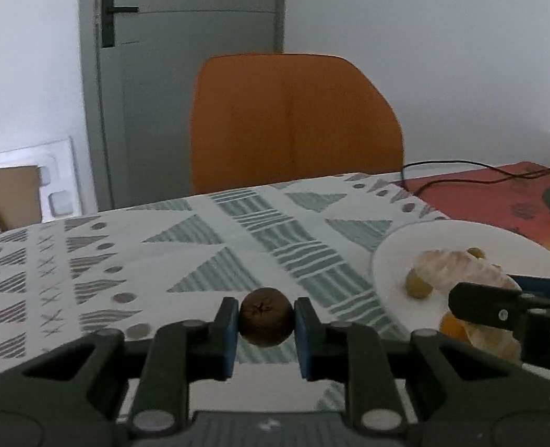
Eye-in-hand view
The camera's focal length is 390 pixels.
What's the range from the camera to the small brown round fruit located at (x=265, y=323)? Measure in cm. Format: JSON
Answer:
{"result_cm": 13.5}
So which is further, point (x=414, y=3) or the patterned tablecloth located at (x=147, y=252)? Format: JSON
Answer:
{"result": "point (x=414, y=3)"}
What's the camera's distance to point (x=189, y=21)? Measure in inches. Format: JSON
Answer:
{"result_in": 56.0}
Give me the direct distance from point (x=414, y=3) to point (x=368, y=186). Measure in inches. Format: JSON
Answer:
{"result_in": 30.9}
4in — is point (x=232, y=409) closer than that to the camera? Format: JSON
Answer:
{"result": false}
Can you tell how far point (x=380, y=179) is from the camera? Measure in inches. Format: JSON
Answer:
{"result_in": 20.9}
